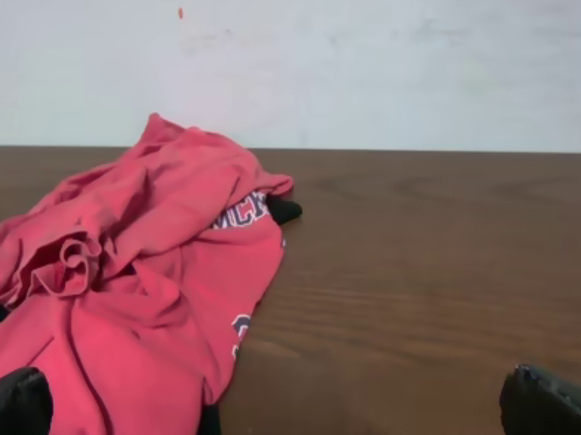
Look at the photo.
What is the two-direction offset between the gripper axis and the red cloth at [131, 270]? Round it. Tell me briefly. Go 4 inches left and 4 inches down.
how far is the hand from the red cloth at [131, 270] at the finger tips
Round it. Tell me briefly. That's about 10 inches.
